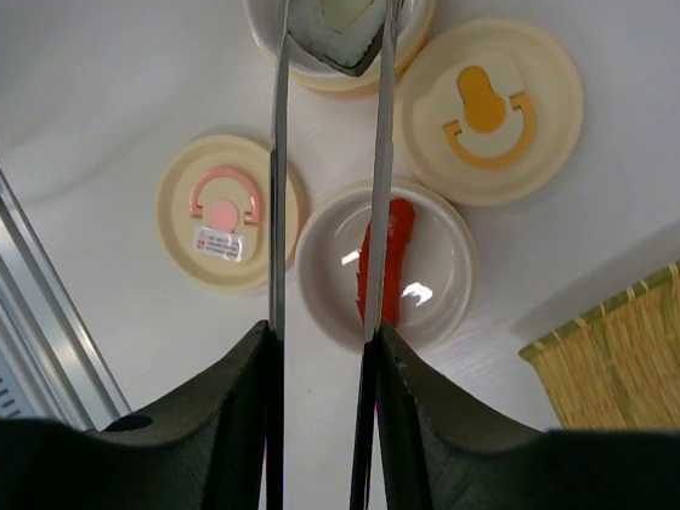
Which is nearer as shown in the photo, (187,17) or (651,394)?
(651,394)

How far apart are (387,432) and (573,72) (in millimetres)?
264

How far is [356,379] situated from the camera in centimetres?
36.0

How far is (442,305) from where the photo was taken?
0.306 metres

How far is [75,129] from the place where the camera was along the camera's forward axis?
0.377 metres

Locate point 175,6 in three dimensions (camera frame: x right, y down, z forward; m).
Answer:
(-0.120, -0.181, 0.346)

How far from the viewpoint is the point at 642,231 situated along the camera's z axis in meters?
0.306

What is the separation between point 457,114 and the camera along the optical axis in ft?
0.995

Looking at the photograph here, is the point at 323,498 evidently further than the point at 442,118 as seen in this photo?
Yes

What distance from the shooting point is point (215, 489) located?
0.069 meters

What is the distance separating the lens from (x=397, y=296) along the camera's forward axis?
0.314 meters

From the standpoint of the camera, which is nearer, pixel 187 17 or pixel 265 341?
pixel 265 341

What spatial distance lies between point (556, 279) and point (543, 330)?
37mm

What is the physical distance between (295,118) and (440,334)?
180 millimetres

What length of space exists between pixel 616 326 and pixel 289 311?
22.1cm

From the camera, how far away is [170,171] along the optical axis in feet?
1.143

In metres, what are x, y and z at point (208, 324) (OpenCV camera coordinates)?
(-0.105, 0.056, 0.378)
